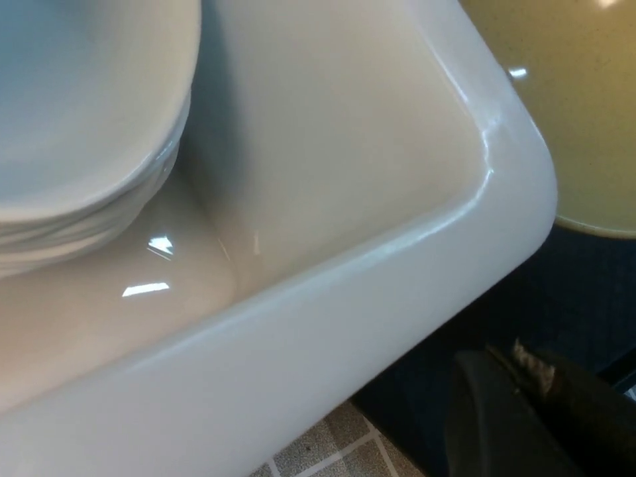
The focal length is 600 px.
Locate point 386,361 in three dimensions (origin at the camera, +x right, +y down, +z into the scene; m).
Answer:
(0.013, 0.024, 0.117)

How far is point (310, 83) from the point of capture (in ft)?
0.613

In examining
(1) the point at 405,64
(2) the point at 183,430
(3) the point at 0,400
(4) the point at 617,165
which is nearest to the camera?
(2) the point at 183,430

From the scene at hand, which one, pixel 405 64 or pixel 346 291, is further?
pixel 405 64

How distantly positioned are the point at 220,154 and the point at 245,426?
6.39 inches

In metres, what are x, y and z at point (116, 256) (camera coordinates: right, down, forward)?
(-0.088, 0.008, 0.257)

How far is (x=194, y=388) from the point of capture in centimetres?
9.9

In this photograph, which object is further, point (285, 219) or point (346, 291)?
point (285, 219)

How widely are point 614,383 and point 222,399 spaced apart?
0.286m

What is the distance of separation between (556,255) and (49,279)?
26.3cm

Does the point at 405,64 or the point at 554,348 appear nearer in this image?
the point at 405,64

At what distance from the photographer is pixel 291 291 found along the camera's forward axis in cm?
11.3

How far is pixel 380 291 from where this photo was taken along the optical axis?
0.397ft

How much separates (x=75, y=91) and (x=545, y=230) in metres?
0.148

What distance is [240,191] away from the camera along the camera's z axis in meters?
0.245

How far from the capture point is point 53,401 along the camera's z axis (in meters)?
0.091

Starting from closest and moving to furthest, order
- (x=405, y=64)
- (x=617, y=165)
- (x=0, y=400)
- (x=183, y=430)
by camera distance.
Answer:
(x=183, y=430)
(x=405, y=64)
(x=0, y=400)
(x=617, y=165)

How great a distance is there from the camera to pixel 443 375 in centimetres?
28.4

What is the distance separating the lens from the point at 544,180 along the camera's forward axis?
150 mm

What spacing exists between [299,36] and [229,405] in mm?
122

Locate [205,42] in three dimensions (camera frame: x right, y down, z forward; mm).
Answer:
(-42, -73, 223)

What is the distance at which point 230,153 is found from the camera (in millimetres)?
240
